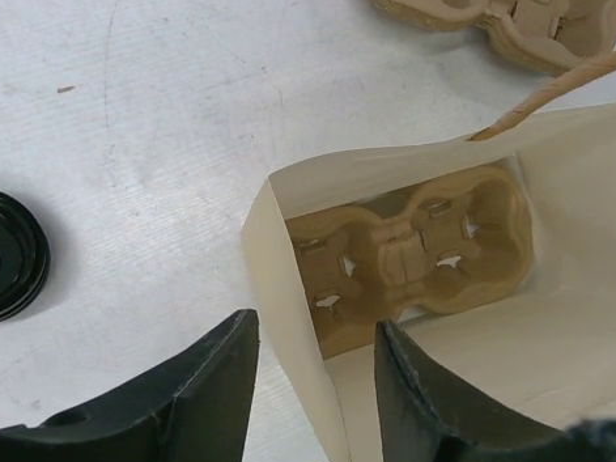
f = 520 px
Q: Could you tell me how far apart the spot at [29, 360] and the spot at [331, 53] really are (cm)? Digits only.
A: 33.1
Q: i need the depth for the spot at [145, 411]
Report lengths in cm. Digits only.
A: 7.8
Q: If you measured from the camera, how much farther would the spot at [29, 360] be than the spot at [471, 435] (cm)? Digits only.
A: 31.4
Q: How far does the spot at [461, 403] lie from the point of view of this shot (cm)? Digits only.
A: 8.0
